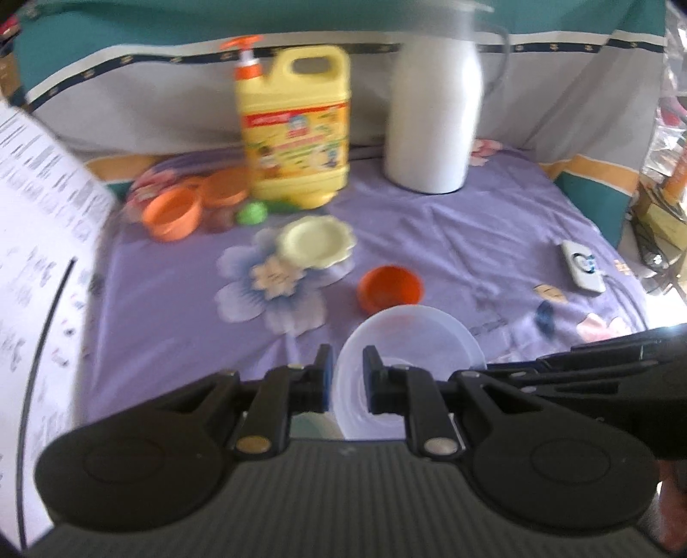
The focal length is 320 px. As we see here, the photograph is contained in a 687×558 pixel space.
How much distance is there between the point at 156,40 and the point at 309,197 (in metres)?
0.42

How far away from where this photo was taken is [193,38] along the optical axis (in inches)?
15.50

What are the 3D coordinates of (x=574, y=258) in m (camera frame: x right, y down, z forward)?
(0.341, -0.027, 0.388)

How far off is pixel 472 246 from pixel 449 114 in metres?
0.20

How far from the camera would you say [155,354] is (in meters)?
0.31

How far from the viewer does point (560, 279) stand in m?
0.38

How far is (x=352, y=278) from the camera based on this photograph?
1.256 feet

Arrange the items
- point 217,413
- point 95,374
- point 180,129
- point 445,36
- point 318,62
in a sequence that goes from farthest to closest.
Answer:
point 180,129
point 318,62
point 445,36
point 95,374
point 217,413

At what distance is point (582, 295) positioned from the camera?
36.0 centimetres

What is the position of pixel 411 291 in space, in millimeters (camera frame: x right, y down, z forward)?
(71, 16, 343)

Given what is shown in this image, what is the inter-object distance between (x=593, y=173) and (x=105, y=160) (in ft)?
3.42

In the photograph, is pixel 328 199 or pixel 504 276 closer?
pixel 504 276

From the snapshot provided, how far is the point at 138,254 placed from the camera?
40.5 centimetres

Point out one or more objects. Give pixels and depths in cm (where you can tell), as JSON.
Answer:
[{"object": "white jar", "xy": [432, 119], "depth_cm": 41.5}, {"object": "pale yellow scalloped plate", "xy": [315, 241], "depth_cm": 42.2}, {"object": "white power bank", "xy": [584, 268], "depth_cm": 37.4}, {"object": "printed paper sheet", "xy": [39, 257]}, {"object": "green toy", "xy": [252, 213], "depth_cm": 43.1}, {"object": "orange bowl", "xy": [390, 289], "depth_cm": 35.5}]

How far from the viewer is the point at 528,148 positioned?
63.4 centimetres

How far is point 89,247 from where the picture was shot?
408 millimetres

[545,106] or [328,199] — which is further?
[545,106]

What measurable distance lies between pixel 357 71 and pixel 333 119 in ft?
0.57
